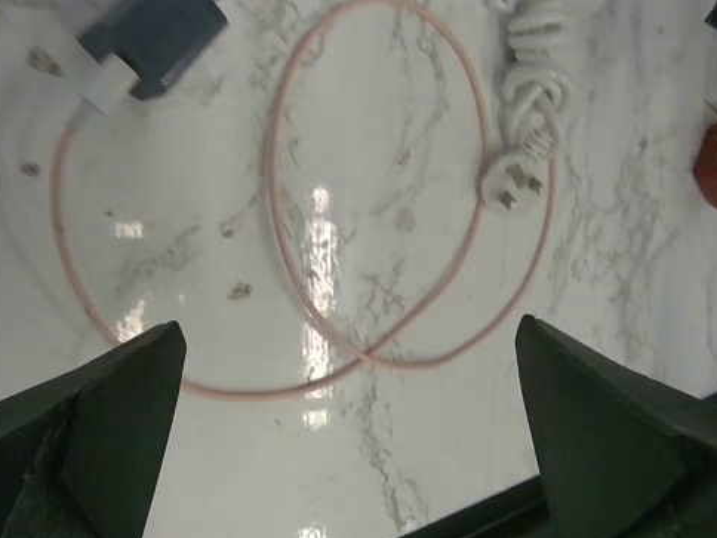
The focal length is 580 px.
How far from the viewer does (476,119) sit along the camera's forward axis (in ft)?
1.014

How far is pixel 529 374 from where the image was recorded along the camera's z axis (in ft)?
0.455

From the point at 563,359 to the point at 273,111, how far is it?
0.159 meters

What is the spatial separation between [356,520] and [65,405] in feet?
0.752

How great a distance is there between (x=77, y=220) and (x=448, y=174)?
0.180m

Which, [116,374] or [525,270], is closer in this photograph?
[116,374]

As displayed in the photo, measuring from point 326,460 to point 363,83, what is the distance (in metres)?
0.173

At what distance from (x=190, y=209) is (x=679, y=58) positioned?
418 mm

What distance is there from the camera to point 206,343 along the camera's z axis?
0.741 feet

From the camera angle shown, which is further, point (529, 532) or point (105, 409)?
point (529, 532)

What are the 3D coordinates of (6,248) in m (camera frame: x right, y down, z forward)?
(-0.110, -0.006, 0.179)

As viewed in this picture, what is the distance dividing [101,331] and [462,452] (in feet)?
0.716

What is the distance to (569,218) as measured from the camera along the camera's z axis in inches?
14.84

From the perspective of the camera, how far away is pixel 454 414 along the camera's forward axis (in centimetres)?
32.6

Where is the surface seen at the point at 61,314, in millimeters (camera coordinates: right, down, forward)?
(-99, 15, 191)

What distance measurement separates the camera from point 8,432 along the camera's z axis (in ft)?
0.252

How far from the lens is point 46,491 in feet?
0.272

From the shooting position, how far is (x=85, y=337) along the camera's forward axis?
0.646 feet

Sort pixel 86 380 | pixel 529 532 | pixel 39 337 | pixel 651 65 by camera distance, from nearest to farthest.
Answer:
pixel 86 380 → pixel 39 337 → pixel 529 532 → pixel 651 65

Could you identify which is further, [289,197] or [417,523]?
[417,523]

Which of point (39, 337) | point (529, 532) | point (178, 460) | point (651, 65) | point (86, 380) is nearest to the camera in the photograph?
point (86, 380)

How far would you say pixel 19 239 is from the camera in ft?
0.593

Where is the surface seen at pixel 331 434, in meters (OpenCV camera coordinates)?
(-0.013, 0.077, 0.271)
